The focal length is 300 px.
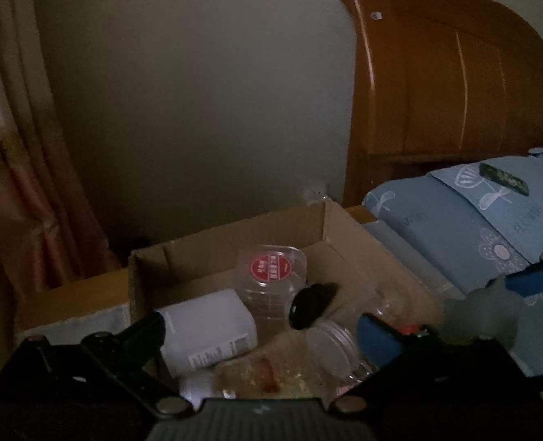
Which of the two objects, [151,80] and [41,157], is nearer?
[41,157]

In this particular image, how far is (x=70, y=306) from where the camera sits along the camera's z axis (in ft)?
1.023

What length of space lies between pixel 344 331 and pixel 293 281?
8.4 centimetres

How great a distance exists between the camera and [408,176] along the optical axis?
0.789 m

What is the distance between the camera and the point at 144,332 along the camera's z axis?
4.38 inches

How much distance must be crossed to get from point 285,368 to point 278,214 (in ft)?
0.575

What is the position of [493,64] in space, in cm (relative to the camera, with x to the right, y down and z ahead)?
(74.9, -54.4, 72.0)

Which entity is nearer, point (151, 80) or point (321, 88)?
point (151, 80)

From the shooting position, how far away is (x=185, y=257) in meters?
0.329

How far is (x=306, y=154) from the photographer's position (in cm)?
87.7

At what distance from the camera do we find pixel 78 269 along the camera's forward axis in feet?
1.665

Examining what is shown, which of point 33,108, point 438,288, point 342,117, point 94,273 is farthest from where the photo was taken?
point 342,117

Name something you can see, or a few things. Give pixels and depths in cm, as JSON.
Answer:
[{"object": "red-lidded tub", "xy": [271, 271], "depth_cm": 29.9}, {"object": "white bottle", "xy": [208, 329], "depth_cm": 23.5}, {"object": "toy", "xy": [481, 316], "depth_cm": 12.9}]

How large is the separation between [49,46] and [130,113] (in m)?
0.290

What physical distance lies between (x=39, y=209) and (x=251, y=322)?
0.419 meters

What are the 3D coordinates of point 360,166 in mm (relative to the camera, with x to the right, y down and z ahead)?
(232, -143, 761)

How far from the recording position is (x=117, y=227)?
0.794 metres

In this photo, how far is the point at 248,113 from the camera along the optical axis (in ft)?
2.493
